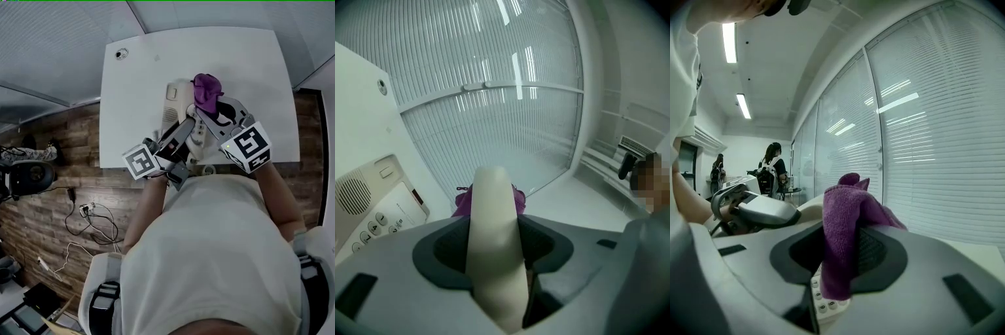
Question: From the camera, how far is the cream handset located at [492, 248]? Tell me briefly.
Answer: Estimated at 7.3 cm.

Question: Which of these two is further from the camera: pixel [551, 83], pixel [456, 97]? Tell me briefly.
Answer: That would be pixel [551, 83].

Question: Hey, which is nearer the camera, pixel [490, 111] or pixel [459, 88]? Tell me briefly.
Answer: Pixel [459, 88], it seems.

